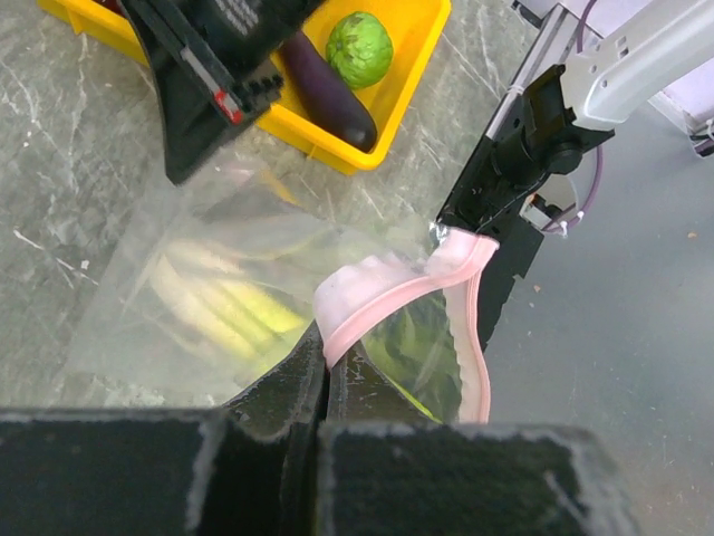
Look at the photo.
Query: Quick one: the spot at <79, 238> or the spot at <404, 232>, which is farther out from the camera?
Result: The spot at <404, 232>
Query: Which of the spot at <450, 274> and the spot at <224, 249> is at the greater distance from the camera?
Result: The spot at <224, 249>
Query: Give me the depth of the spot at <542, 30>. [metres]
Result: 0.671m
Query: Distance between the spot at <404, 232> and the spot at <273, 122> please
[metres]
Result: 0.177m
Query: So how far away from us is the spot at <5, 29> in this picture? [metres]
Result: 0.444m
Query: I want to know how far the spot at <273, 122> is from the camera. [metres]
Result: 0.474m
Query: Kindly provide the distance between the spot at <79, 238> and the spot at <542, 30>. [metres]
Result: 0.640m
